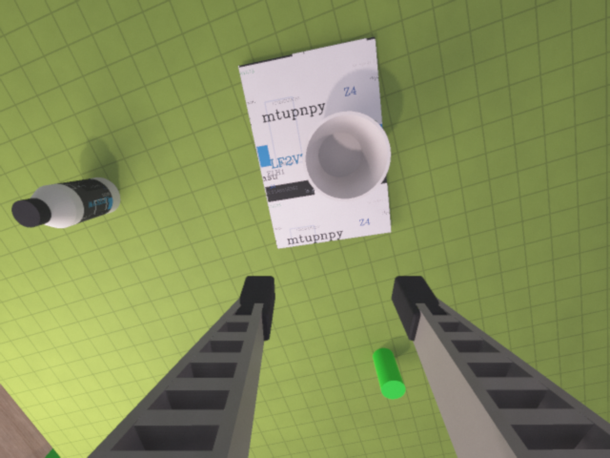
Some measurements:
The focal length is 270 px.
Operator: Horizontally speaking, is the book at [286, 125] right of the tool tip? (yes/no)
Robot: no
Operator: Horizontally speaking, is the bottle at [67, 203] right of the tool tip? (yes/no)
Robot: no
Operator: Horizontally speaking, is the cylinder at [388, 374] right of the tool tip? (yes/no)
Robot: yes
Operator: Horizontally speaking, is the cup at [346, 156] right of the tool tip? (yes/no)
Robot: yes
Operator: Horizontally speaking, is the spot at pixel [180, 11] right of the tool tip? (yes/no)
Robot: no
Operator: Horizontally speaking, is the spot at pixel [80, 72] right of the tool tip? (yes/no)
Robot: no
